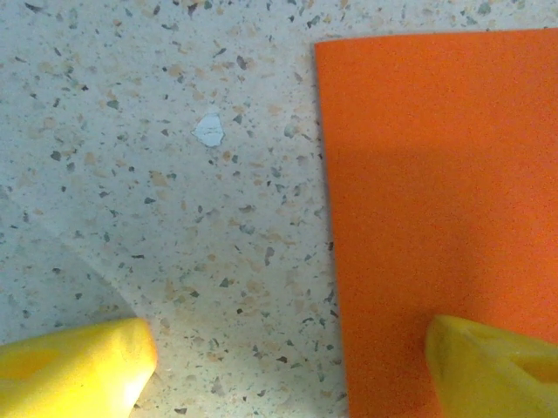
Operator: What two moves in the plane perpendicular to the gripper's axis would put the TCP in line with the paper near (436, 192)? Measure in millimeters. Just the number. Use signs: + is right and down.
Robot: (42, -34)
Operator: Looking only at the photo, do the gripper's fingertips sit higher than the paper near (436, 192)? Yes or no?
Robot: No.
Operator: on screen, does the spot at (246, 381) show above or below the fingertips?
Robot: Below.
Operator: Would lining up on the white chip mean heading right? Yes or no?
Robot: No.
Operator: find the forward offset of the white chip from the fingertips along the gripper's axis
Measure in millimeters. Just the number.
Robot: 21
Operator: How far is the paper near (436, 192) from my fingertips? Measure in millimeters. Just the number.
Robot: 57
